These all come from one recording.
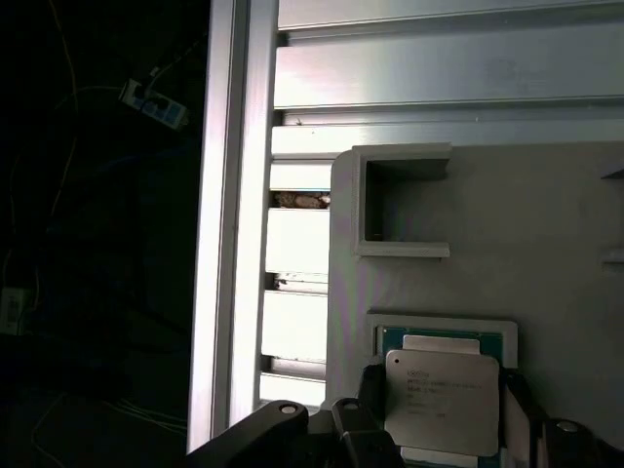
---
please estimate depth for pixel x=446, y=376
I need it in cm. 14.9
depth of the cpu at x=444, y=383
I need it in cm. 14.9
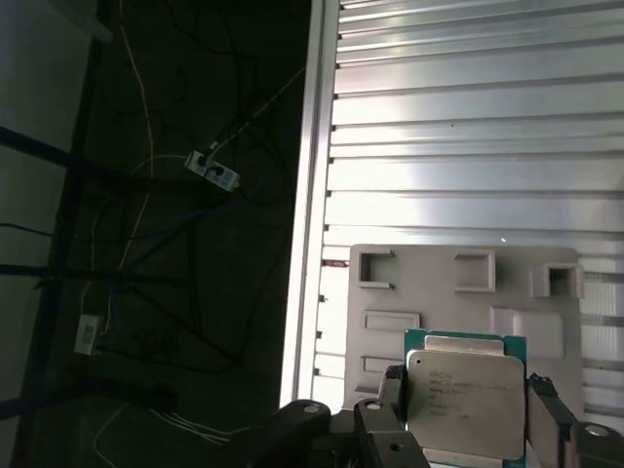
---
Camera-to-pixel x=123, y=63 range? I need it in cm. 167.8
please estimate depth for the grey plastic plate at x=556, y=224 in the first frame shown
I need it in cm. 15.2
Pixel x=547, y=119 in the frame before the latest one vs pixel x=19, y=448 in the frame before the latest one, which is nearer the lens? pixel x=547, y=119 in the frame before the latest one
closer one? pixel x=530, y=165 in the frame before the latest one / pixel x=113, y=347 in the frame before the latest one pixel x=530, y=165 in the frame before the latest one
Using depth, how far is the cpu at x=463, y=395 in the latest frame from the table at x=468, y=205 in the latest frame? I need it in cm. 29.0
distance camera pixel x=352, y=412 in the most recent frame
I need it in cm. 12.8
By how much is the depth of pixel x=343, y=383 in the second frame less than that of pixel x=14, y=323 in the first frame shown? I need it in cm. 79.9
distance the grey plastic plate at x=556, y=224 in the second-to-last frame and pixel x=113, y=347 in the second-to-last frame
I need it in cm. 122.0
